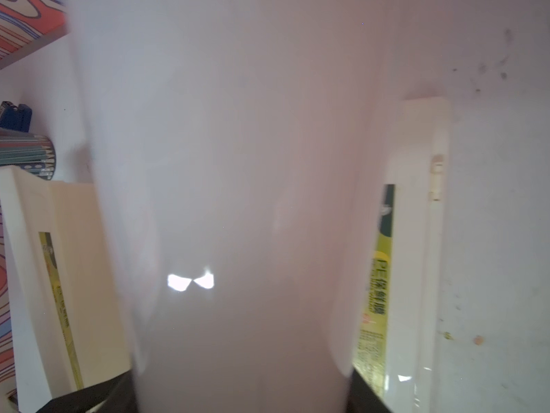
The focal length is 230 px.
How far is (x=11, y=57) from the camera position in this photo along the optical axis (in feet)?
1.338

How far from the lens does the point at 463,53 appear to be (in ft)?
0.703

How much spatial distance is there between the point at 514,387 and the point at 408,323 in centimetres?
8.0

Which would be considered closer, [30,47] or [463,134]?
[463,134]

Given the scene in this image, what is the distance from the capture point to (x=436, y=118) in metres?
0.221

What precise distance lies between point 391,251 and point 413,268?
0.022m

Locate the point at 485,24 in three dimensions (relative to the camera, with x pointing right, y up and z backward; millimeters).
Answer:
(168, 137, -210)

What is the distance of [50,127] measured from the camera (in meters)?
0.371

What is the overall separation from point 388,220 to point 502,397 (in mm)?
157

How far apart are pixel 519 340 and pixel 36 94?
0.726m

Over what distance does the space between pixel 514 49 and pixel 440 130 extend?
0.069m

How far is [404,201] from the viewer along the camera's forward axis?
0.229m

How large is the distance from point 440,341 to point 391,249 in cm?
8.4

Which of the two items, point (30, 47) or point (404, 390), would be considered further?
point (30, 47)

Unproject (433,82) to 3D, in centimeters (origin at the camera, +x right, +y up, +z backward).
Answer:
(13.5, 10.1, -22.0)

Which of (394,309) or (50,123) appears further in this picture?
(50,123)

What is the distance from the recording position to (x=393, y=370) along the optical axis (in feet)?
0.780

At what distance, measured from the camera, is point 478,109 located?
21.3cm

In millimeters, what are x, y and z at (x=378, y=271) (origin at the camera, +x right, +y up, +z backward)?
(97, -58, -237)

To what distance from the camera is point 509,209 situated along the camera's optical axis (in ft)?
0.690

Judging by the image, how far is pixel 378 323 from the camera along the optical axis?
238 mm
